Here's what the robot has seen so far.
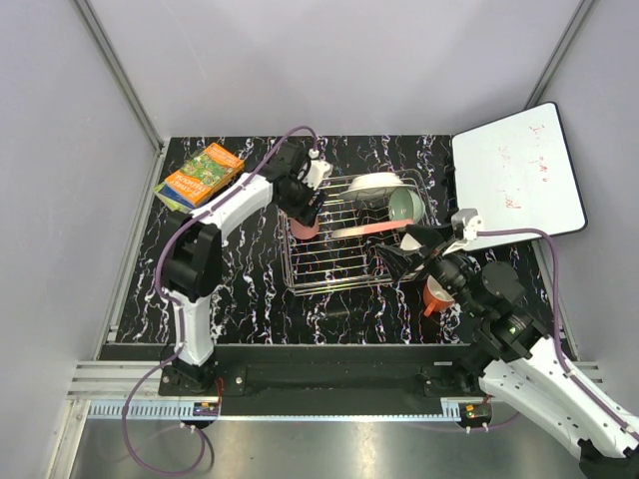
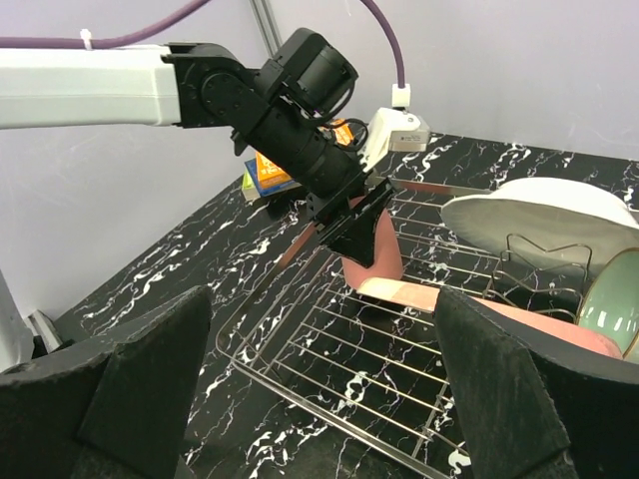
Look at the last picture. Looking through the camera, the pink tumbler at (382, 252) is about 47.5 centimetres away.
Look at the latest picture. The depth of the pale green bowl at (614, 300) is 36.5 centimetres.
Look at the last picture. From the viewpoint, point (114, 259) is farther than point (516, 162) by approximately 14.9 centimetres.
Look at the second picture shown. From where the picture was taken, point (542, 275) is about 48.5 centimetres away.
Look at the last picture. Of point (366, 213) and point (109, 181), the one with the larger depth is point (109, 181).
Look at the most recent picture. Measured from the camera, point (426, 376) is 43.4 centimetres away.
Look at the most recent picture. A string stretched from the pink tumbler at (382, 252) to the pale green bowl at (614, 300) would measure 23.5 centimetres.
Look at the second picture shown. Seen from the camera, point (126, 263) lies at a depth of 76.9 centimetres.
